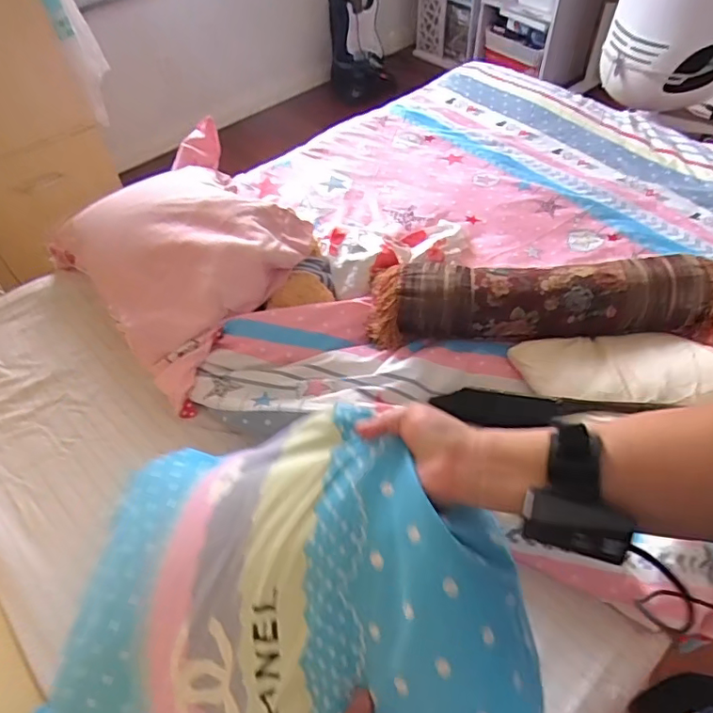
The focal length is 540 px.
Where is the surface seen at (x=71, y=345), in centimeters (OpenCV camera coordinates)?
(-57.0, -2.2, 107.6)

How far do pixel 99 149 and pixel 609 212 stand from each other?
4.571ft

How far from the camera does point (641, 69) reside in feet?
6.367

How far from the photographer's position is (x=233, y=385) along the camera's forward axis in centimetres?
95.0

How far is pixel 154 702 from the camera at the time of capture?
0.565 metres

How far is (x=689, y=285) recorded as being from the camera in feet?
2.997

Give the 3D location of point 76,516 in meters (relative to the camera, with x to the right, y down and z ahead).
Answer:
(-0.453, 0.259, 0.872)

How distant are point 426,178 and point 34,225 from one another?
1.109 m

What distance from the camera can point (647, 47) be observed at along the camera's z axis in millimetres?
1841

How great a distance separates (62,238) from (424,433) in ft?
3.301

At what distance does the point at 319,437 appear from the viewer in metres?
0.504

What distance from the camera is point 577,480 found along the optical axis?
382 mm

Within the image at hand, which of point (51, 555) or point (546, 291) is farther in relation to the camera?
point (546, 291)

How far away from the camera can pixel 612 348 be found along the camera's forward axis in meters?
0.927

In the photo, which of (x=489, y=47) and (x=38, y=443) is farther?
(x=489, y=47)

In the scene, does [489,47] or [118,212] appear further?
[489,47]

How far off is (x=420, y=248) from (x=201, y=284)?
48.3 cm

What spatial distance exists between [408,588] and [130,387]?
0.776 meters

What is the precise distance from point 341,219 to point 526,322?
530mm

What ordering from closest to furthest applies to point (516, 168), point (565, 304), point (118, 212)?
point (565, 304) < point (118, 212) < point (516, 168)

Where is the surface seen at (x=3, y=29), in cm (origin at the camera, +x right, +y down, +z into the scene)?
(-80.0, -74.0, 122.0)

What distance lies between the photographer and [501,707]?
391 mm

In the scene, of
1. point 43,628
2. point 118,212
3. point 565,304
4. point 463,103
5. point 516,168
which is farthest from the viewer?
point 463,103
